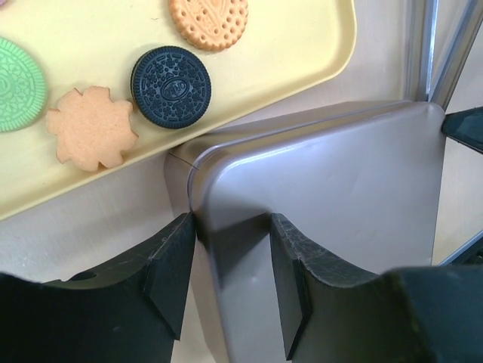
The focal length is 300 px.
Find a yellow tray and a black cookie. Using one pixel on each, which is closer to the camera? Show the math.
Yellow tray: pixel (296, 44), depth ≈ 21.1 cm
Black cookie: pixel (170, 79), depth ≈ 16.6 cm
Depths: 16.6 < 21.1
Closer: black cookie
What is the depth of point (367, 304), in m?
0.04
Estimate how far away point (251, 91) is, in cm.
20.3
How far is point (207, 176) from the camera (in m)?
0.13
